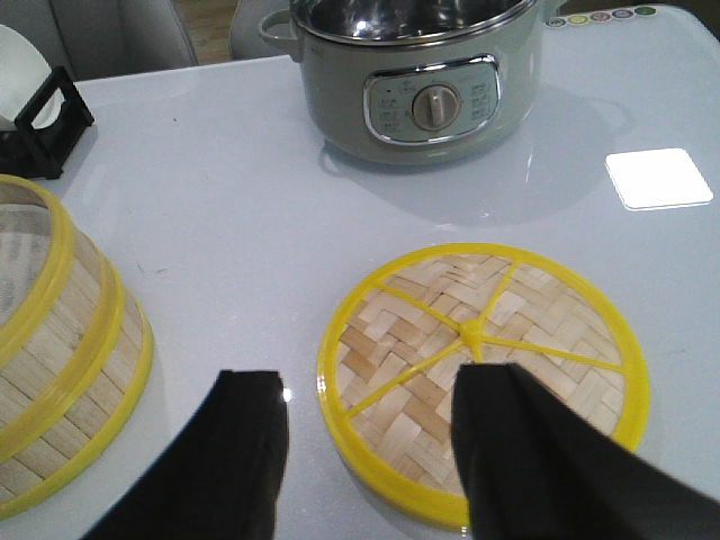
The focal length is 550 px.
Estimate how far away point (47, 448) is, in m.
0.357
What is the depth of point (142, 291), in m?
0.498
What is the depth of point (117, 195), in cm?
60.3
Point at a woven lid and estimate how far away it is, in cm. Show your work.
Location: (446, 306)
Edge pixels: (334, 438), (613, 307)
Size in pixels = sqrt((613 - 334)**2 + (438 - 307)**2) = 308 px
Real size ~ 21.6 cm
Depth = focal length * real size / size in pixels = 550 * 21.6 / 308 = 38.6 cm
